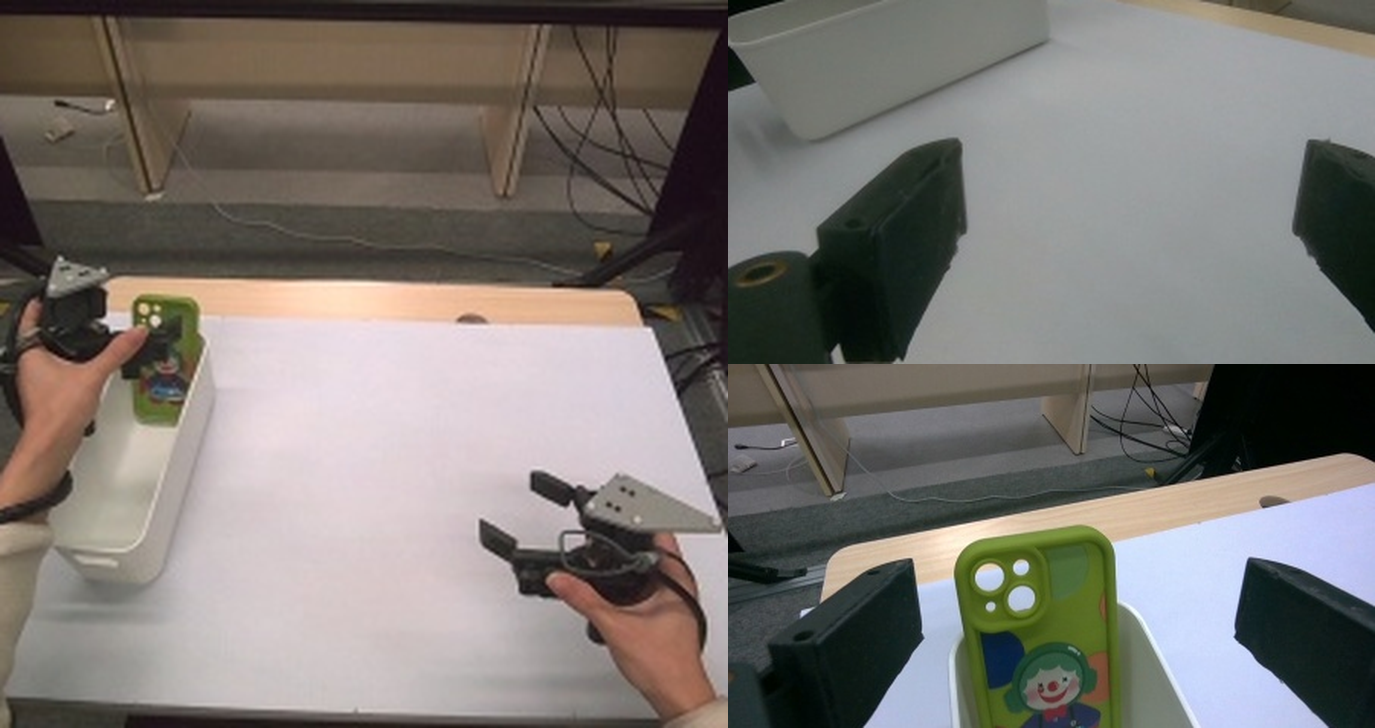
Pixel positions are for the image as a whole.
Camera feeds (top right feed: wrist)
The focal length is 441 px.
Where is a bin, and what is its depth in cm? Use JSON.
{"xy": [896, 43], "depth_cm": 37.1}
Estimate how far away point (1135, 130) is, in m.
0.33
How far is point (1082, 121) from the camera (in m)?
0.35
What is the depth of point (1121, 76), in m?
0.41
